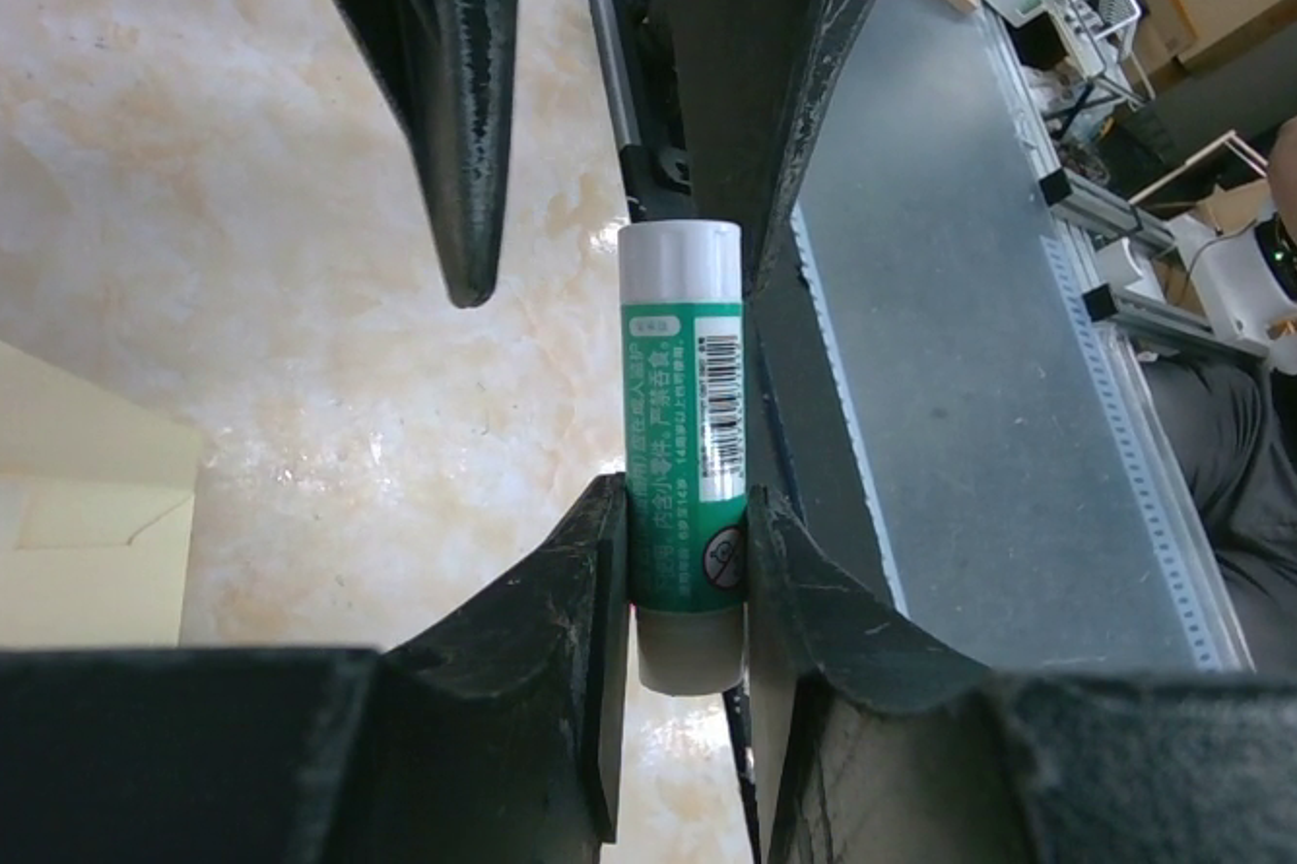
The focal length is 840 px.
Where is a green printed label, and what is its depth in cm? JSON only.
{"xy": [686, 389], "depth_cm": 12.5}
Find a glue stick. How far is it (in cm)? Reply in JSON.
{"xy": [680, 253], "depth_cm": 12.4}
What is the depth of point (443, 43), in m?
0.107
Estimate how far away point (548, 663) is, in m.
0.072
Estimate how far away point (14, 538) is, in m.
0.215
